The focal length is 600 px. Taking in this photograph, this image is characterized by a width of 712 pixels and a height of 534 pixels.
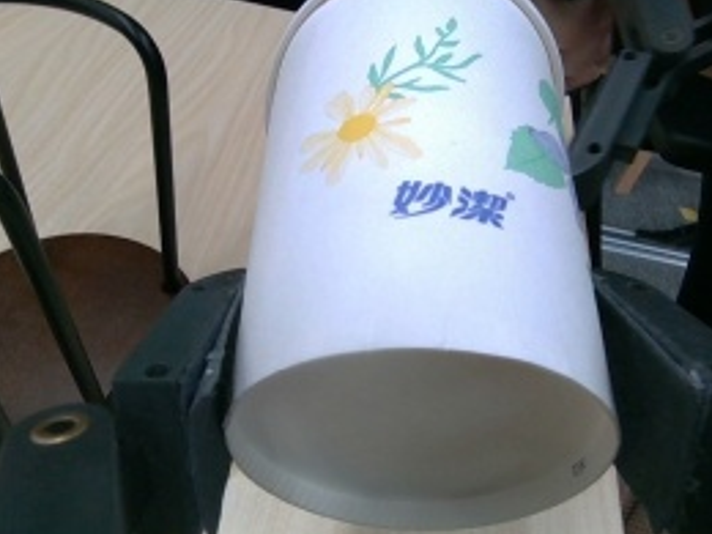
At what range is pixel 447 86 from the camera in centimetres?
8.0

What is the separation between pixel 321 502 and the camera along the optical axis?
3.40 inches

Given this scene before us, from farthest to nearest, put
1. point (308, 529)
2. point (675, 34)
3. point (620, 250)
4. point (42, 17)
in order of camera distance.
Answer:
point (620, 250), point (42, 17), point (308, 529), point (675, 34)

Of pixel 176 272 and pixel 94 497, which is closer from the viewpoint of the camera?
pixel 94 497

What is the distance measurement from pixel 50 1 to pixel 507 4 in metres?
0.16

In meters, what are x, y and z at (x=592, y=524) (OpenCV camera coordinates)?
(0.090, 0.098, 0.224)

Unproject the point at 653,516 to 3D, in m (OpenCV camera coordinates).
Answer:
(0.037, 0.031, 0.074)

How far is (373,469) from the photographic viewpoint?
0.08 m

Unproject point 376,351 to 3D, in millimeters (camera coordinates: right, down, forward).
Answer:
(2, 9, 62)

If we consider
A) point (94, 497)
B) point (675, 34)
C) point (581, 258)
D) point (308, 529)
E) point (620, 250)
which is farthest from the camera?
point (620, 250)

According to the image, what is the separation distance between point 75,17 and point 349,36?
43.8 cm

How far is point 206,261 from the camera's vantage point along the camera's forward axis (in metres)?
0.29

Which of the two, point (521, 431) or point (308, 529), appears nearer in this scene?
point (521, 431)

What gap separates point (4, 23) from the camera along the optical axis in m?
0.42

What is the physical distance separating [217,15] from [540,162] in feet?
1.51

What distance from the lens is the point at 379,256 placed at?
68 mm

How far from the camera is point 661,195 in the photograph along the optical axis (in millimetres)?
1608

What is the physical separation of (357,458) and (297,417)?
1.3cm

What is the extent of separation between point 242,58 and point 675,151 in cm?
29.6

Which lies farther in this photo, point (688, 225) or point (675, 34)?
point (688, 225)

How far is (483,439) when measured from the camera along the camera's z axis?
75 mm

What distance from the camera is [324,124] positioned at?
0.270 ft
